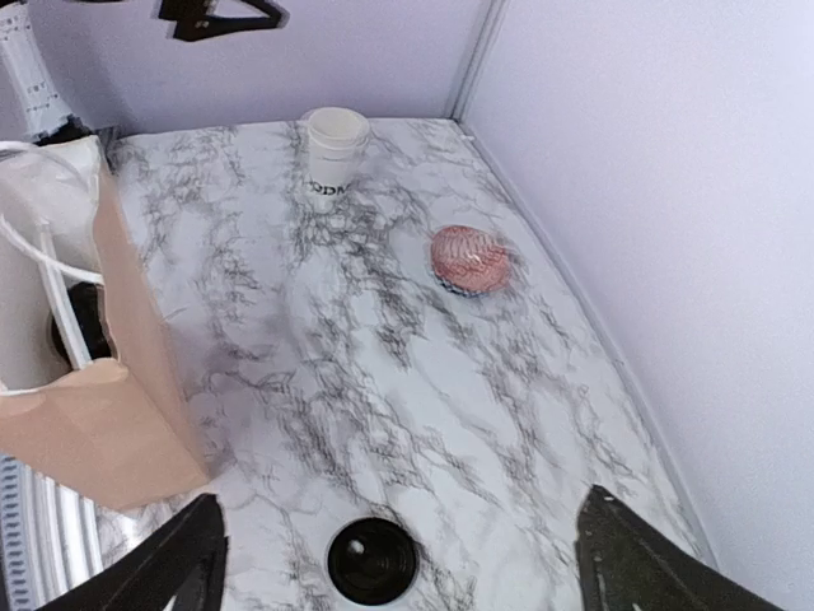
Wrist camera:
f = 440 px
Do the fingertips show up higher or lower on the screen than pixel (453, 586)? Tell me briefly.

In the shot, the fingertips appear higher than pixel (453, 586).

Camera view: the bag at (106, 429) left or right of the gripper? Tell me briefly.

Left, as far as I can tell.

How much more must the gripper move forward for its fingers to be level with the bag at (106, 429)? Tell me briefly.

0.103 m more.

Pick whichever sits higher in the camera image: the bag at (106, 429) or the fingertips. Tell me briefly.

The bag at (106, 429) is higher in the camera image.

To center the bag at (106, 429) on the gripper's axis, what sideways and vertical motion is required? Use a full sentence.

It's 0.177 m to the left and 0.078 m down in the gripper's frame.

